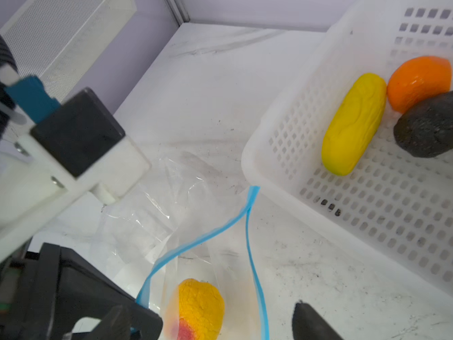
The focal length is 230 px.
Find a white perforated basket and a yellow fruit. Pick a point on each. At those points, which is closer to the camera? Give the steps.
White perforated basket: at (448, 235), depth ~ 22.9 cm
Yellow fruit: at (358, 118), depth ~ 26.1 cm
Comparison: 22.9 < 26.1
Closer to the camera: white perforated basket
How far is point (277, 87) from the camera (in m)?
0.396
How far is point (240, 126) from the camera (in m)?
0.395
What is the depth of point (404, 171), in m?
0.265
